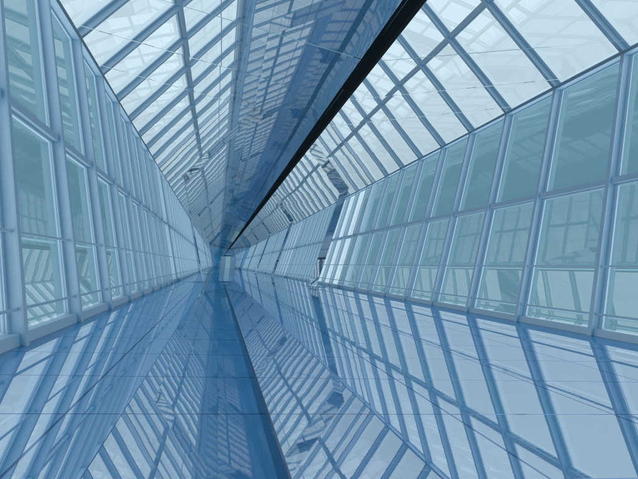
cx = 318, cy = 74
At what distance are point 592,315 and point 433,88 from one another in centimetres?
419

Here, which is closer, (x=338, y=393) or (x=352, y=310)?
(x=338, y=393)

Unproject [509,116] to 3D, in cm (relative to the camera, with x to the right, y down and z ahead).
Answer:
(466, 102, 1287)

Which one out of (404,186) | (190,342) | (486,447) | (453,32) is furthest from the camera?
(404,186)

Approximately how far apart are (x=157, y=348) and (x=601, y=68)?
879 cm

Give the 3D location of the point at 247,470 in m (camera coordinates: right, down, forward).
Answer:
(-0.27, 1.49, 2.00)

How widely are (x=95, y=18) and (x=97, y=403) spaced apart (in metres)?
6.75

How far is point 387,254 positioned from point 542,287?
34.6ft

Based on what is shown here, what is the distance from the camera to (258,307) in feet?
32.1

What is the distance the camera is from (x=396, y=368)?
4.25 metres

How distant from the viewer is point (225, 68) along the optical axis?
9.23 metres

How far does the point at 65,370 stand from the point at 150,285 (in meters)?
11.1

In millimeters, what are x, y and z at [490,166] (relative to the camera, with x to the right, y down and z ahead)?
(12135, 6469, 37429)

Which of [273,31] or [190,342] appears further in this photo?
[273,31]

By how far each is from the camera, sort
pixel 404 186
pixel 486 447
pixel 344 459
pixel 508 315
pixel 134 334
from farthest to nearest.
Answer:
pixel 404 186, pixel 508 315, pixel 134 334, pixel 486 447, pixel 344 459

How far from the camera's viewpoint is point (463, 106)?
450 inches

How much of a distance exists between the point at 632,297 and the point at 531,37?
39.4 meters

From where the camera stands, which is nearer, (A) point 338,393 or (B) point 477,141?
(A) point 338,393

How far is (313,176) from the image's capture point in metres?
18.7

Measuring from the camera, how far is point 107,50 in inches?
388

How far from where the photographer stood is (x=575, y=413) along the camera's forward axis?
3057mm

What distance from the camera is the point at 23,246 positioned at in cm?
2101

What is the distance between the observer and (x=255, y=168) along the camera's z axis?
1724 cm
